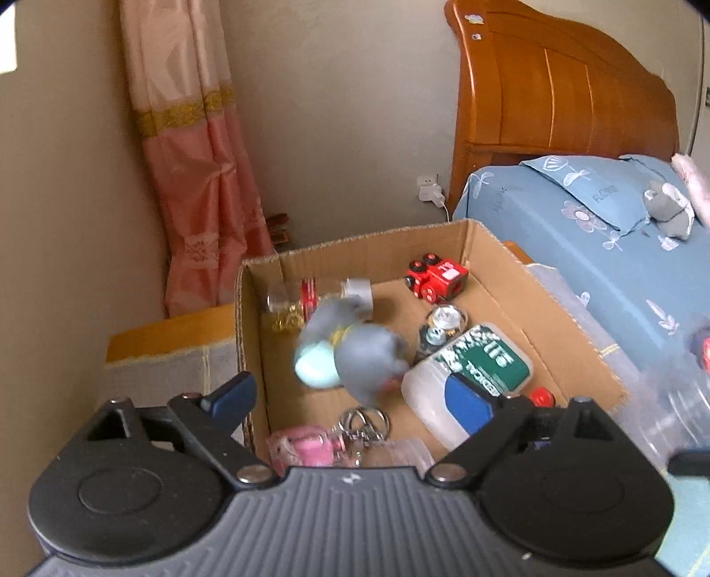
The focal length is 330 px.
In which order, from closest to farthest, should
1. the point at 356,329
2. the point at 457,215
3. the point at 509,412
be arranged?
the point at 509,412
the point at 356,329
the point at 457,215

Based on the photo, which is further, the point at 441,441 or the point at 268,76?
the point at 268,76

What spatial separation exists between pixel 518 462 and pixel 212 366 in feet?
0.957

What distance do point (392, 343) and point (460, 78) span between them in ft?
3.227

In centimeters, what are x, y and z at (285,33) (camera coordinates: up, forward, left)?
(76.3, 71.4, 18.8)

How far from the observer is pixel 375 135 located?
3.298 ft

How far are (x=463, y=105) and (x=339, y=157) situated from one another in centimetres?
44.4

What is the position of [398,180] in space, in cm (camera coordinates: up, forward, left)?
(42.6, 113.7, -17.1)

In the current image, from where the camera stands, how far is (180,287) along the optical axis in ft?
2.217

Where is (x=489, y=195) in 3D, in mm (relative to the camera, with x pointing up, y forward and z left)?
(304, 882, -408)

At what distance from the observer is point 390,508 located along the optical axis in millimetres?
50

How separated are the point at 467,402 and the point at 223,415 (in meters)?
0.092

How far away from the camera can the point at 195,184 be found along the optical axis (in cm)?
65.0

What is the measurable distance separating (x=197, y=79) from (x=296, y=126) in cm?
46.2

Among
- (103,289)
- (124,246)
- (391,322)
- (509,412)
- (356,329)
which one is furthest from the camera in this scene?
(124,246)

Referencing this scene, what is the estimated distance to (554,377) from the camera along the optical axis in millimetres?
248

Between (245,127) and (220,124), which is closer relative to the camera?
(220,124)

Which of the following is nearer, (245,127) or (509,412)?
(509,412)

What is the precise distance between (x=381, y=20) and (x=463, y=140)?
0.476 meters

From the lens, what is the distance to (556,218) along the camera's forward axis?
0.717 meters

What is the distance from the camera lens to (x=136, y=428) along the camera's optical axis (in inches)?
2.78

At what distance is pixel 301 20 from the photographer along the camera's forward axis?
696 mm

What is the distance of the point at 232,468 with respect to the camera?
6.1cm
